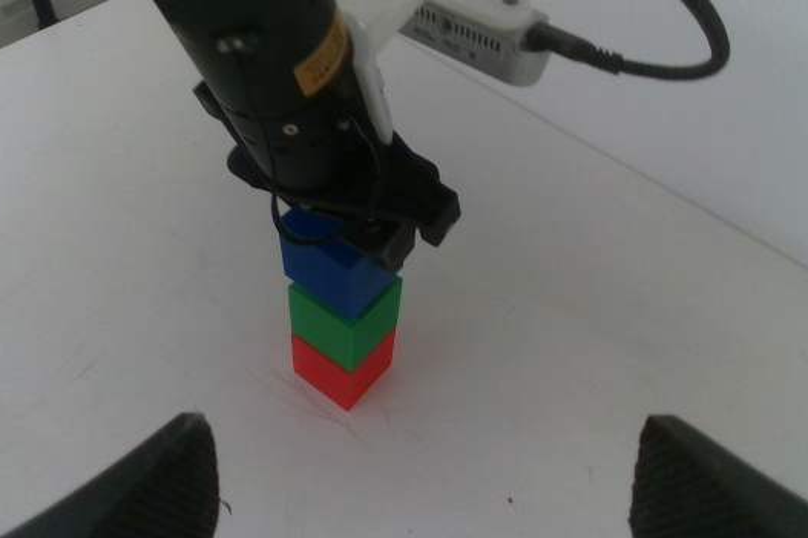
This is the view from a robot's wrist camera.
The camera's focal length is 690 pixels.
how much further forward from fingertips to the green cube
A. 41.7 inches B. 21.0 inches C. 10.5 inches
C
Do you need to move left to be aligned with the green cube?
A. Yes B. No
A
